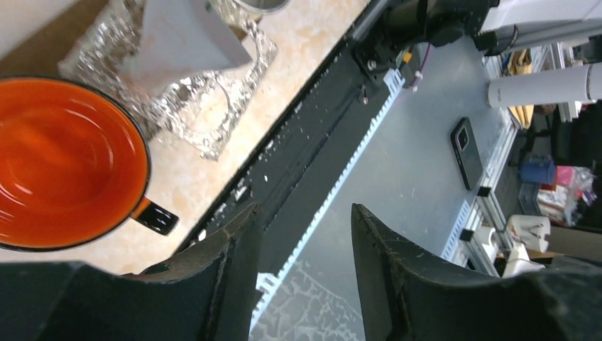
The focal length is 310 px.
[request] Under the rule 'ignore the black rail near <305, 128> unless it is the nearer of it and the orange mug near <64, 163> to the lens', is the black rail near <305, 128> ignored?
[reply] yes
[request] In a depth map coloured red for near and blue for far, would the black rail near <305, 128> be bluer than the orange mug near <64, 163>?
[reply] yes
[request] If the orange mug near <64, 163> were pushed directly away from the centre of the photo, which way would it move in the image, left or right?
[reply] left
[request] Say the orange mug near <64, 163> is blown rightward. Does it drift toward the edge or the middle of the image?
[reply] the middle
